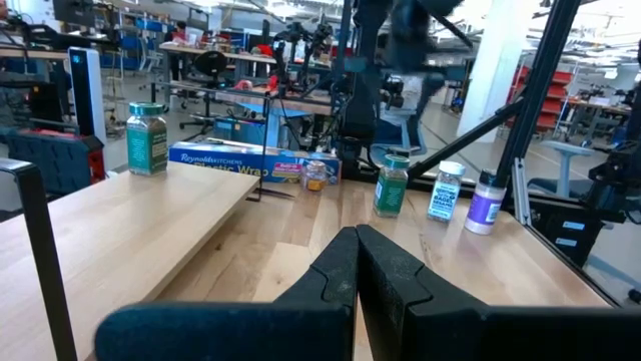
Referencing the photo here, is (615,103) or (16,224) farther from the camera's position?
(615,103)

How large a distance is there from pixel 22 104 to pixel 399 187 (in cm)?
335.8

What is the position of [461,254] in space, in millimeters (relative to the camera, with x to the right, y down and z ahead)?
(214, 108, 499)

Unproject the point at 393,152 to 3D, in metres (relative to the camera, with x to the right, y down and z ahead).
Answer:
(0.138, -0.061, 0.639)

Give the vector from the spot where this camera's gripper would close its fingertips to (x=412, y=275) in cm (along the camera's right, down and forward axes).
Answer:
(0.9, 0.0, -4.1)

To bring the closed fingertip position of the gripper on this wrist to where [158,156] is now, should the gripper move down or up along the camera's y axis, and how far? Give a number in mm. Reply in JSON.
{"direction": "up", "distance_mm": 61}

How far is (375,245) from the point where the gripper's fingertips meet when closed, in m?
0.024

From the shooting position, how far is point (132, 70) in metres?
3.758

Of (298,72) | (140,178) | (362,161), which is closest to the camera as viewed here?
(140,178)

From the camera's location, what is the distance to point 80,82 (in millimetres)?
2199

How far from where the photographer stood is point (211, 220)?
15.79 inches

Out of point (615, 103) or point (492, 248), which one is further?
point (615, 103)

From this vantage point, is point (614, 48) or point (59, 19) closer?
point (59, 19)

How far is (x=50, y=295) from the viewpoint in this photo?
16.9cm

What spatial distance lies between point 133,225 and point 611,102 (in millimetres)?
5043

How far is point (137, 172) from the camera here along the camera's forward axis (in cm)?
49.6

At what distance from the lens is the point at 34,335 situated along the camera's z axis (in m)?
0.219

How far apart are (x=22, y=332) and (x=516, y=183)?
797 millimetres

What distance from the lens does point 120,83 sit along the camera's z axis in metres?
3.669

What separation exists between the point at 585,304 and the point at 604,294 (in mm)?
56

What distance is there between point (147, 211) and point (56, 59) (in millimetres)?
3225

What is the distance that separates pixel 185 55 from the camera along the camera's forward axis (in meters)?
3.670

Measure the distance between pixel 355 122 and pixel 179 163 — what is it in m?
0.360

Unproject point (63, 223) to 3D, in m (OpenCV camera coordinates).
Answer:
(-0.283, 0.043, 0.350)

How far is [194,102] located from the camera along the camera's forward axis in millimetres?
4024

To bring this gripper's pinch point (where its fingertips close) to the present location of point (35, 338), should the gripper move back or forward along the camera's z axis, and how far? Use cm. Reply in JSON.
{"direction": "forward", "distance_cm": 10.8}

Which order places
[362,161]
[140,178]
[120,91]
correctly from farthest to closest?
[120,91] > [362,161] > [140,178]
